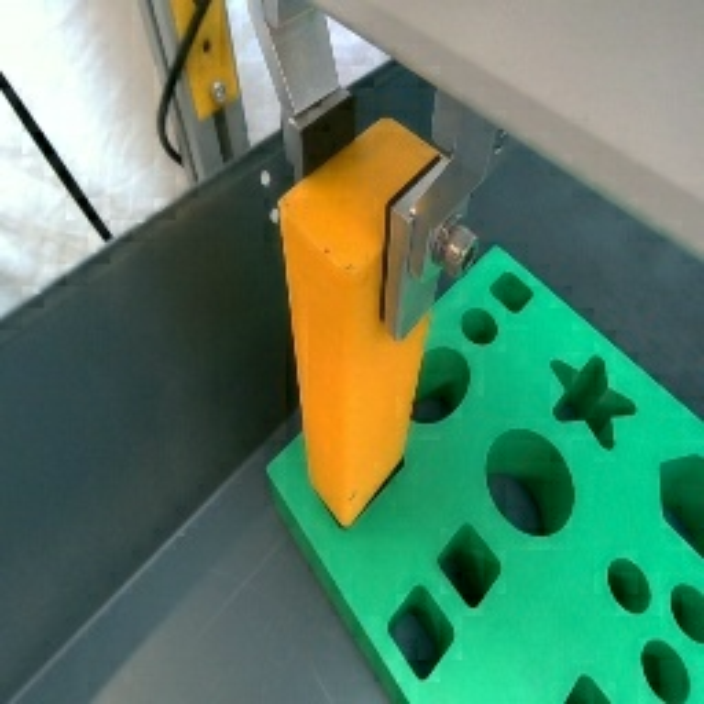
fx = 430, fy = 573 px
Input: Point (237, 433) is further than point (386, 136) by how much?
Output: Roughly 15.7 centimetres farther from the camera.
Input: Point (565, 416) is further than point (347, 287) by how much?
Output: Roughly 19.1 centimetres farther from the camera.
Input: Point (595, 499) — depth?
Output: Approximately 25.3 centimetres.
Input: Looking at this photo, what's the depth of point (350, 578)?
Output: Around 23.4 centimetres.
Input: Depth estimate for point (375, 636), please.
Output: The camera is 22.1 centimetres from point (375, 636).
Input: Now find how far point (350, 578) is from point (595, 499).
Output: That's roughly 15.0 centimetres.
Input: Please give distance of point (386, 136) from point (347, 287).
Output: Looks like 4.7 centimetres.
